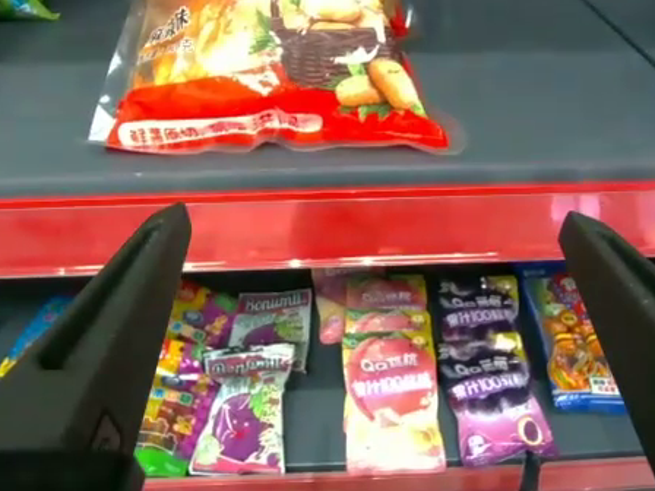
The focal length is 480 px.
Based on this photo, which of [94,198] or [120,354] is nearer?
[120,354]

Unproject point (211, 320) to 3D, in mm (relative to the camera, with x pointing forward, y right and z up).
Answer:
(663, -158, -103)

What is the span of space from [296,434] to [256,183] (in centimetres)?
41.4

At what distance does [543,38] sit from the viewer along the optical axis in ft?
1.15

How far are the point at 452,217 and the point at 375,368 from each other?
383 millimetres

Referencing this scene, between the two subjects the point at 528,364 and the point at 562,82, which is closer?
the point at 562,82

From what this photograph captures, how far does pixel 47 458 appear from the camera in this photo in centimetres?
6.5

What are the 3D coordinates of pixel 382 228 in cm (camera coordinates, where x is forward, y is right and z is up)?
(24.0, 2.7, 0.8)

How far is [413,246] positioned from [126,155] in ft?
0.52

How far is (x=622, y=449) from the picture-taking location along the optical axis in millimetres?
539

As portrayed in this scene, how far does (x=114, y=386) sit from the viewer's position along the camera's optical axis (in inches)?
3.34

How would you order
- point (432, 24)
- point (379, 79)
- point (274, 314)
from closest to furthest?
point (379, 79), point (432, 24), point (274, 314)

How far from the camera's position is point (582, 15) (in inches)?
14.92

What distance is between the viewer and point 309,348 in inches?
25.21

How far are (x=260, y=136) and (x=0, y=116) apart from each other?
0.543 feet

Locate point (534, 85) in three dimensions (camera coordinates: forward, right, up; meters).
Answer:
(0.300, 0.131, 0.101)

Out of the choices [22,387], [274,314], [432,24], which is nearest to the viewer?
[22,387]

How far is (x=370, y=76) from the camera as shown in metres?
0.23

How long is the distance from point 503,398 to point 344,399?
192 millimetres

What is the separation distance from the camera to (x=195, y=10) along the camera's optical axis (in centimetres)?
24.9

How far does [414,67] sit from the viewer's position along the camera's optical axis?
1.046ft

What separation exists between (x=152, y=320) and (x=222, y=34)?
7.27 inches

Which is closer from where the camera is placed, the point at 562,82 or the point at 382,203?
the point at 382,203
